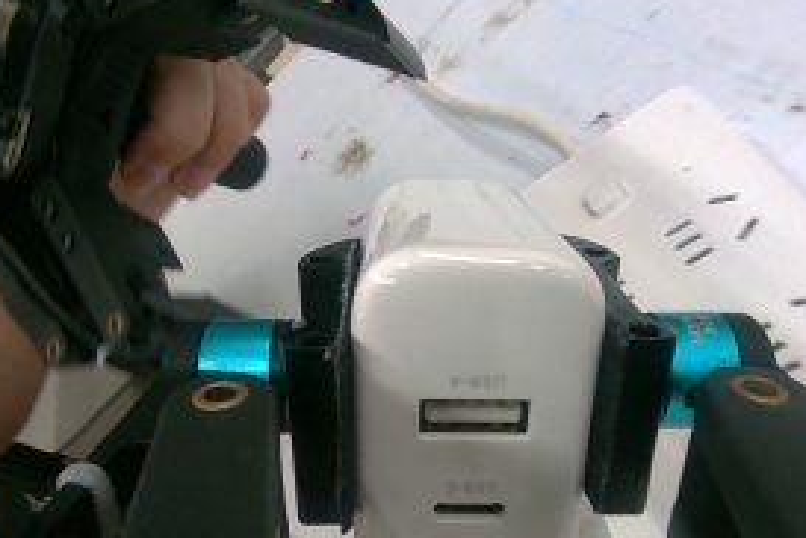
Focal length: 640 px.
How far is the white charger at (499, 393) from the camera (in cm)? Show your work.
True size: about 3.1 cm
Opposite edges: (358, 393), (591, 393)
Apparent size = 591 - 358 = 233 px
Distance from the camera = focal length * true size / apparent size = 640 * 3.1 / 233 = 8.5 cm
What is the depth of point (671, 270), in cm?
18.6
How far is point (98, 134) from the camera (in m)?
0.17
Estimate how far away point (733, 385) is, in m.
0.08
